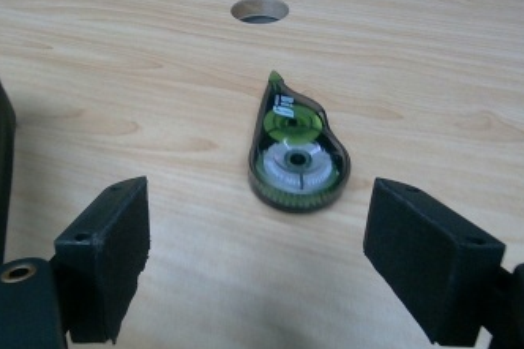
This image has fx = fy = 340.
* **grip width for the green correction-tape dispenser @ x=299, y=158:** 2 inches
